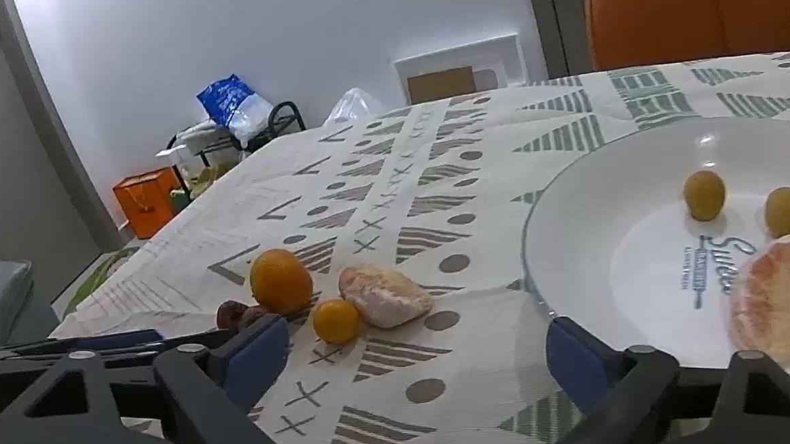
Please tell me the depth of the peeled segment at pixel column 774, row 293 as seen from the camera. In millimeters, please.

167 millimeters

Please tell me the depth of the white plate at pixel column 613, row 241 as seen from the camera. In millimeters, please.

252 millimeters

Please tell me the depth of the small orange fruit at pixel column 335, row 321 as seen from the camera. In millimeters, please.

257 millimeters

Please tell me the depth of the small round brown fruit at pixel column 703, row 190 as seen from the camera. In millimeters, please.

240 millimeters

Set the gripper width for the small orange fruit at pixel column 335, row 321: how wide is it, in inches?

1.0 inches

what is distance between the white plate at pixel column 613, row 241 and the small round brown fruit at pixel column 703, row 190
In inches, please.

2.3 inches

